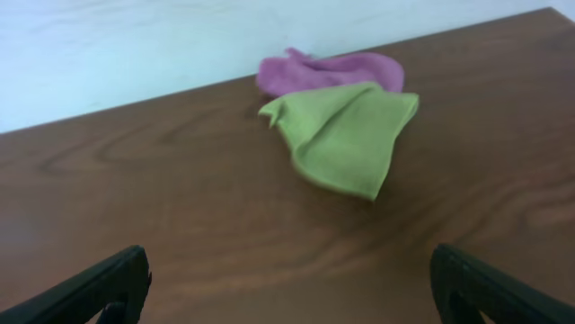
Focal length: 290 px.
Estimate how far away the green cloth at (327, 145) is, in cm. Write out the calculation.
Actual size: about 12.4 cm
Edge pixels: (318, 183), (344, 85)
Apparent size = sqrt((344 - 318)^2 + (183 - 85)^2) = 101 px
Depth = focal length * actual size / apparent size = 290 * 12.4 / 101 = 35.6 cm
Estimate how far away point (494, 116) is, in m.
0.38
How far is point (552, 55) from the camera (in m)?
0.42
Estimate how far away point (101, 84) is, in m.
0.50
